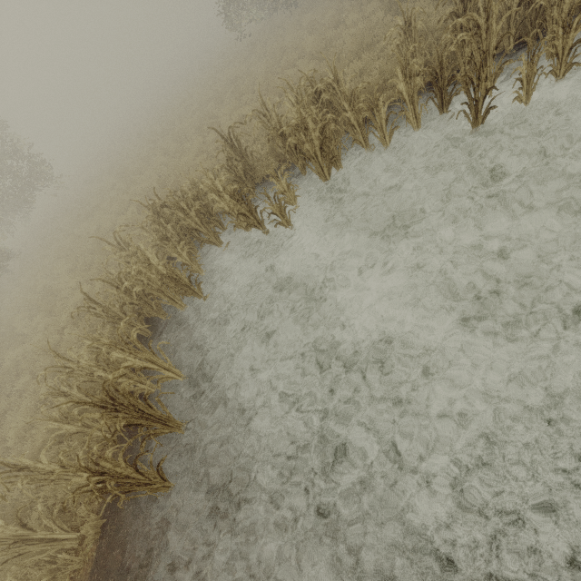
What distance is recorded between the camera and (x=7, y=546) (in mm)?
4160

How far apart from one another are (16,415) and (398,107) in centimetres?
1274

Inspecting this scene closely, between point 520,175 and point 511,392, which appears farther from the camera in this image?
point 520,175

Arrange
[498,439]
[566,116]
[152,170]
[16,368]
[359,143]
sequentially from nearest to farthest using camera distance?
1. [498,439]
2. [566,116]
3. [359,143]
4. [16,368]
5. [152,170]

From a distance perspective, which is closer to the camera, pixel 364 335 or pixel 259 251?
pixel 364 335

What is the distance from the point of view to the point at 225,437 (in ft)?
15.5

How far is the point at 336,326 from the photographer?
495 centimetres

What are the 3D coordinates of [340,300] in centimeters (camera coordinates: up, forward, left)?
(-19, 520, -90)

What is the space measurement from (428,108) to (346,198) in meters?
2.96

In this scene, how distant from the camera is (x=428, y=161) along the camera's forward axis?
604 cm

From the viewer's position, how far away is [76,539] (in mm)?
4828

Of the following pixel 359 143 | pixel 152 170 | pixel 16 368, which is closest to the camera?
pixel 359 143

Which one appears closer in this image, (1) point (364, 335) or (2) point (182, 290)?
(1) point (364, 335)

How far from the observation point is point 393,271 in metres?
5.02

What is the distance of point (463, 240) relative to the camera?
15.5 feet

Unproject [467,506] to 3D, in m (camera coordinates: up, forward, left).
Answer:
(-2.21, 2.98, -1.81)

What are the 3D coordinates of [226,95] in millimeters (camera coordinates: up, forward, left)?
(11029, 16453, 3625)

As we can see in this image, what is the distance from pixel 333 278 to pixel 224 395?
294cm

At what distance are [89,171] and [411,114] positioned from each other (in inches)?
1241

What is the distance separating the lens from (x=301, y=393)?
455 cm

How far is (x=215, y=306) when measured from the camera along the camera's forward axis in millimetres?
6812
